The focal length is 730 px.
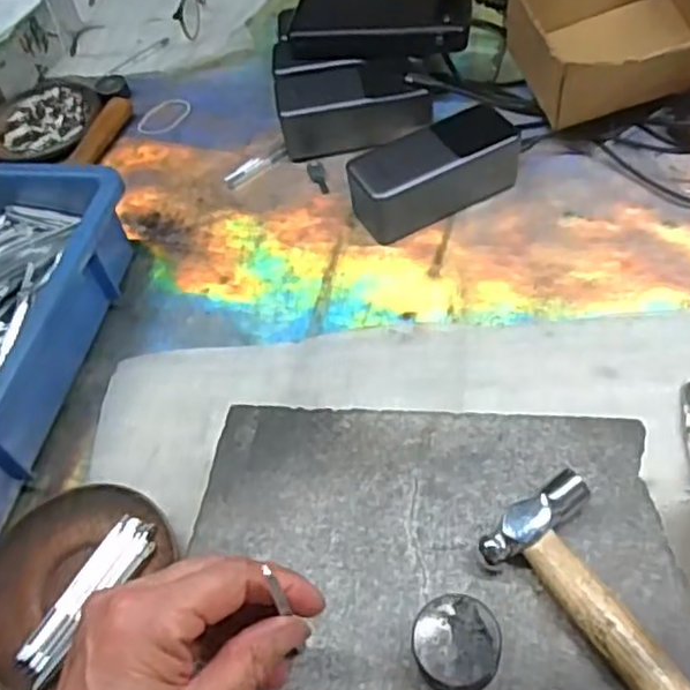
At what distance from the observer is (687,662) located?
312 millimetres

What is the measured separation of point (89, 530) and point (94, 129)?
1.224 ft

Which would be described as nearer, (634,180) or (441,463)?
(441,463)

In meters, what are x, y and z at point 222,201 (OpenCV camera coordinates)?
(-0.102, -0.121, 0.609)

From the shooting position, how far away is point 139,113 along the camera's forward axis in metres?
0.69

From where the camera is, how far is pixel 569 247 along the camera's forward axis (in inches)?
20.92

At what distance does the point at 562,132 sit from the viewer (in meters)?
0.59

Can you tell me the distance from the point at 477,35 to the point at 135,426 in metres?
0.49

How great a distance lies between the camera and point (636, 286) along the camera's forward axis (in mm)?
497

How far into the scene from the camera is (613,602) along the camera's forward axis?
0.32 m

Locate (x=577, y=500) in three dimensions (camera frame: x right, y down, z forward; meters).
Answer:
(0.112, 0.074, 0.345)

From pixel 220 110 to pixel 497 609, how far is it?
1.742 feet

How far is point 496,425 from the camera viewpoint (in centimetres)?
38.8

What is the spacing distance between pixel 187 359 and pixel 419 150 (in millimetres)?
228

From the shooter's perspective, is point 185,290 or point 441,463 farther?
point 185,290

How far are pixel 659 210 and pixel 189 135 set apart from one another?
1.365 feet

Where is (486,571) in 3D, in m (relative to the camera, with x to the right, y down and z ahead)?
(0.068, 0.108, 0.347)

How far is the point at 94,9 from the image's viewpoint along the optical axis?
794 mm

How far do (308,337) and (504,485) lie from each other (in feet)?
0.63

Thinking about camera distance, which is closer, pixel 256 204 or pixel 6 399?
pixel 6 399

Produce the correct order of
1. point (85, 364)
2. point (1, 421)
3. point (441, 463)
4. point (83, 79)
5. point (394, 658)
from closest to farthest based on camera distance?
point (394, 658) < point (441, 463) < point (1, 421) < point (85, 364) < point (83, 79)

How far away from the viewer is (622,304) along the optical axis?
488 millimetres

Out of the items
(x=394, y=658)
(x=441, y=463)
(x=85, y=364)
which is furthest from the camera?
(x=85, y=364)
